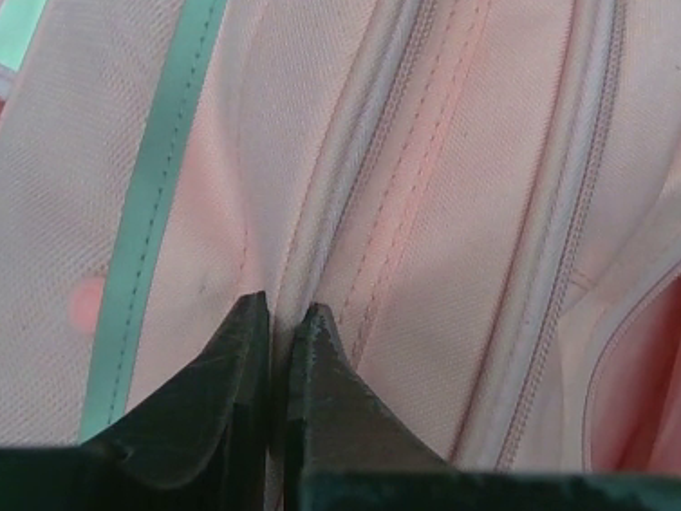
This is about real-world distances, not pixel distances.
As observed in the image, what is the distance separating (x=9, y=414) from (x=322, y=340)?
0.10m

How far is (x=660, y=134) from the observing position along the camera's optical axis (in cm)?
15.7

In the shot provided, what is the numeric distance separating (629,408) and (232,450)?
188mm

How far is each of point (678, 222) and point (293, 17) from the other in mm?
106

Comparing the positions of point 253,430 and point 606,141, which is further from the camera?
point 606,141

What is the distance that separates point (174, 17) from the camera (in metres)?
0.16

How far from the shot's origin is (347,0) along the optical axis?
0.466ft

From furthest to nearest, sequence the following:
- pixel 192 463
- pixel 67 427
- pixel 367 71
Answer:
pixel 67 427 → pixel 367 71 → pixel 192 463

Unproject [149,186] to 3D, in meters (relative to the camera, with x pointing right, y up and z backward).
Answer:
(-0.043, 0.015, -0.156)

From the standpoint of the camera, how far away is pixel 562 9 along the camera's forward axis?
0.483ft

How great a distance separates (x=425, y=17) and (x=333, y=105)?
0.03 metres

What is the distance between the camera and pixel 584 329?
0.18m

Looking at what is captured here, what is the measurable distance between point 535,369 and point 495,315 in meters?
0.01

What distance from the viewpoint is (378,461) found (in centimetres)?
7.3

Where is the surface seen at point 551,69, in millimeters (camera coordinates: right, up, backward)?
(44, 39, -146)

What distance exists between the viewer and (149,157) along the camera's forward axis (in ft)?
0.52

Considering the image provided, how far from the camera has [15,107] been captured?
0.18 metres

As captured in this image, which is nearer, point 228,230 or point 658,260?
point 228,230

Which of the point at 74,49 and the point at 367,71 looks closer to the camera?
the point at 367,71

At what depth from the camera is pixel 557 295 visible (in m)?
0.15

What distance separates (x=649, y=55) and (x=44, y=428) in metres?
0.16

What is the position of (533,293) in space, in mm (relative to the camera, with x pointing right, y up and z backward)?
(39, -8, -145)

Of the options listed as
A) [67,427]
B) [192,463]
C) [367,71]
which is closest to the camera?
[192,463]
